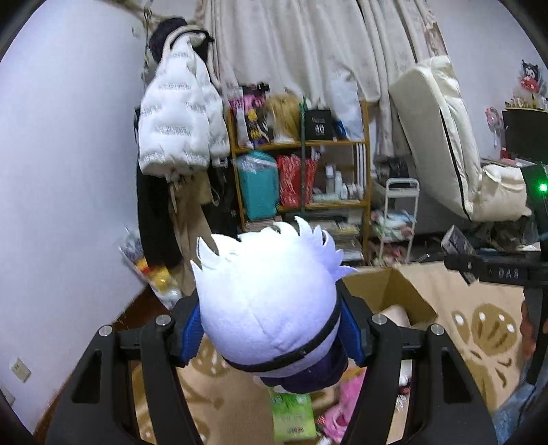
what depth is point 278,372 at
about 7.3 centimetres
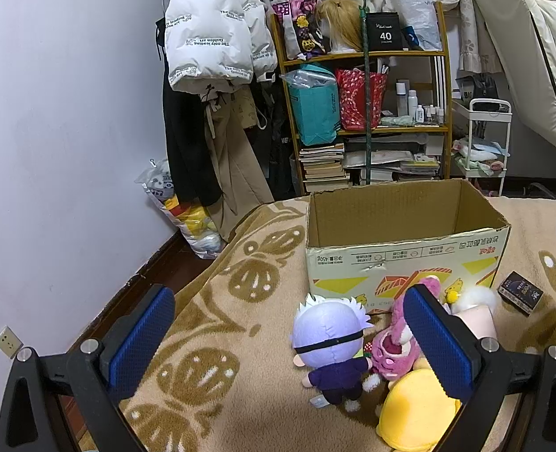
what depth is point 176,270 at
about 123.9 centimetres
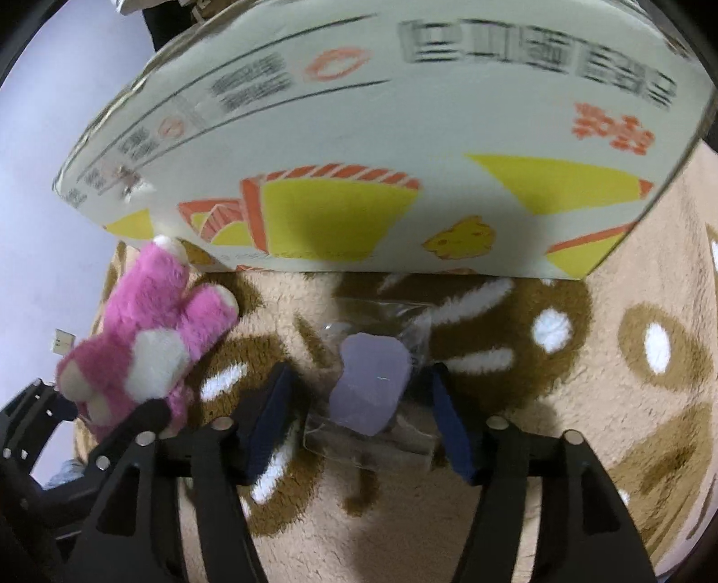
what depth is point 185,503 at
about 11.2 centimetres
